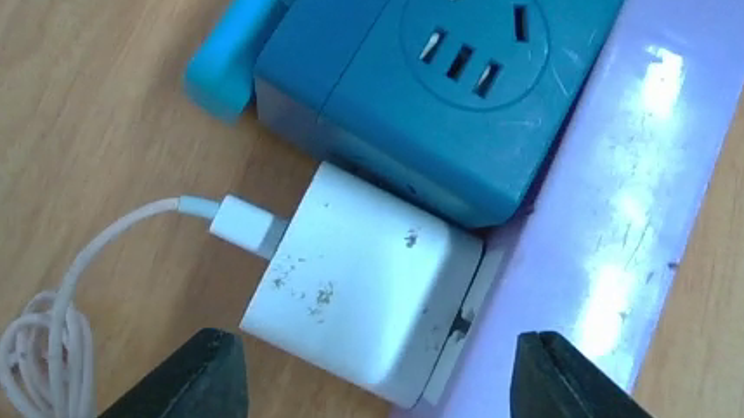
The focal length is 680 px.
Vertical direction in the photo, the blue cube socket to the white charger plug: down.
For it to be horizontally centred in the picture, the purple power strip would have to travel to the left.
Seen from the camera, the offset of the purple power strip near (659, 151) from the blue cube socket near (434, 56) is 0.045 m to the right, 0.019 m down and 0.001 m back.
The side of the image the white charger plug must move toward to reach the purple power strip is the right.
